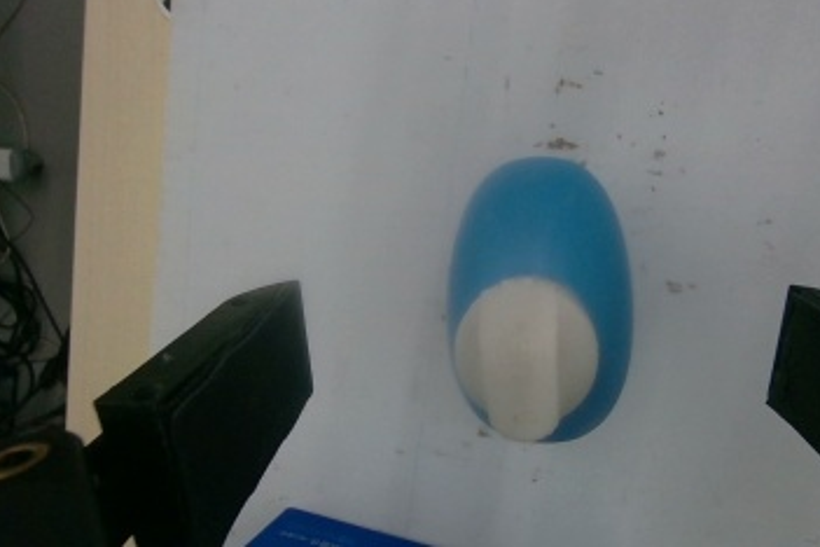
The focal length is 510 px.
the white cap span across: 3.2 cm
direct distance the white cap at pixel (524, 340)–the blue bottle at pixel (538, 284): 1.6 cm
